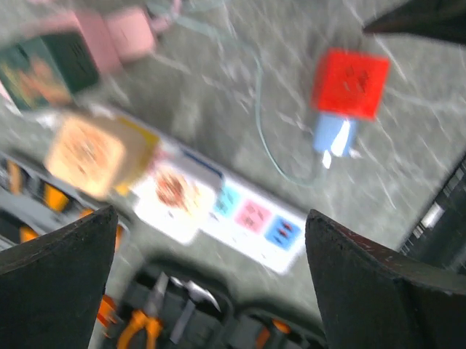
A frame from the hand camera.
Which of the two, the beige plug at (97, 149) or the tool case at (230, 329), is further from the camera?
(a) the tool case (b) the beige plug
(a)
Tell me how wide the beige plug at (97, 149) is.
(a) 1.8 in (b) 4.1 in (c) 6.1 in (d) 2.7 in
(d)
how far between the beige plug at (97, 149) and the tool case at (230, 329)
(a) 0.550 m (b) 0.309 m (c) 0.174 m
(b)
